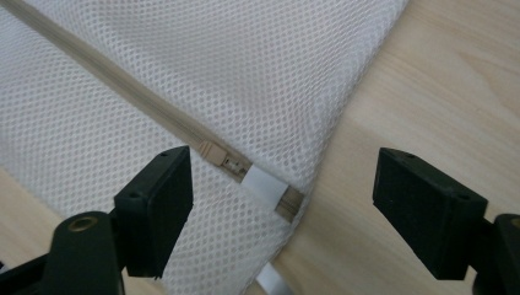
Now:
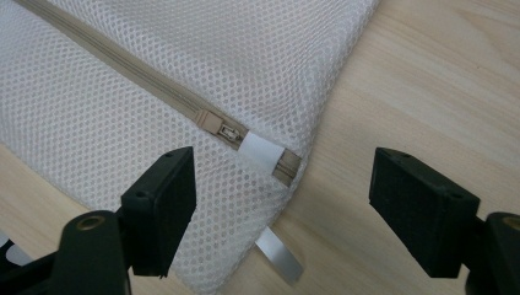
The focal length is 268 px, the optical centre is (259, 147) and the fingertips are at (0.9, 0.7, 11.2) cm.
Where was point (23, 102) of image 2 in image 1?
[24, 125]
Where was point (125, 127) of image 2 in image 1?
[128, 154]
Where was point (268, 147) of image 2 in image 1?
[272, 183]
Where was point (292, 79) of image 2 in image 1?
[297, 114]
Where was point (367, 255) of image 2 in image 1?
[366, 293]
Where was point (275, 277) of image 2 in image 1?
out of view
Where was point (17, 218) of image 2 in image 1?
[12, 241]
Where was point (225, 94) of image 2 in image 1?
[230, 126]
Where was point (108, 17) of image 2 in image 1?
[115, 43]
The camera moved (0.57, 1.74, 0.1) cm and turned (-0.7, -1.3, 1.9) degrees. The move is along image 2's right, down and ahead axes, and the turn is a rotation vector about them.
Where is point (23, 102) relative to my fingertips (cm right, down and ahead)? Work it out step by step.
Match in image 1: (24, 125)
Lens distortion: small
Without the rotation = (24, 125) rotated by (0.7, 1.3, -1.9) degrees = (34, 130)
Shift in y = 130 - 102 = 28 px
Pixels from centre = 130 - 147 = -17 px
Depth = (focal length × move down - pixels from centre × move ahead) / shift = (268 × 1.74 - (-17) × 0.1) / 28 = (466.32 - (-1.7)) / 28 = 468.02 / 28 = 16.7 cm
Right of the camera ≈ -14.9 cm
Down from the camera ≈ -2.8 cm
From the fingertips = (right, down, depth) - fingertips = (-14.9, -2.8, 16.7) - (0.9, 0.7, 11.2) = (-15.8, -3.5, 5.5) cm
If I closed now, would that point be between the fingertips? no
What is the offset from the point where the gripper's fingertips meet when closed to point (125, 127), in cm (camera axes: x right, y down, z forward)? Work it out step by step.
Match in image 1: (128, 154)
Lens distortion: small
Without the rotation = (128, 154) rotated by (0.7, 1.3, -1.9) degrees = (136, 155)
Shift in y = 155 - 127 = 28 px
Pixels from centre = 155 - 147 = 8 px
Depth = (focal length × move down - pixels from centre × move ahead) / shift = (268 × 1.74 - 8 × 0.1) / 28 = (466.32 - 0.8) / 28 = 465.52 / 28 = 16.6 cm
Right of the camera = (x - centre x) × depth / focal length = (125 - 259) × 16.6 / 268 = -8.3 cm
Down from the camera = (y - centre y) × depth / focal length = (127 - 147) × 16.6 / 268 = -1.2 cm
From the fingertips = (right, down, depth) - fingertips = (-8.3, -1.2, 16.6) - (0.9, 0.7, 11.2) = (-9.2, -1.9, 5.4) cm
If I closed now, would that point be between the fingertips? no
